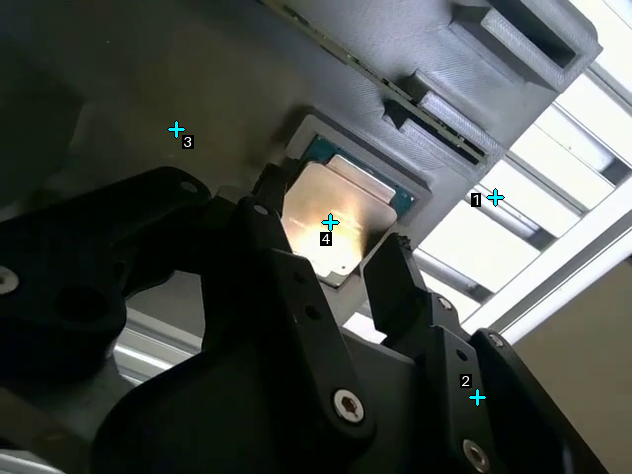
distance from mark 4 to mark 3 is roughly 2.7 inches
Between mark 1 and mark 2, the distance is 4.4 inches.
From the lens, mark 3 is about 5.8 inches away.
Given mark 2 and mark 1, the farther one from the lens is mark 1.
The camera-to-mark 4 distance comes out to 6.0 inches.
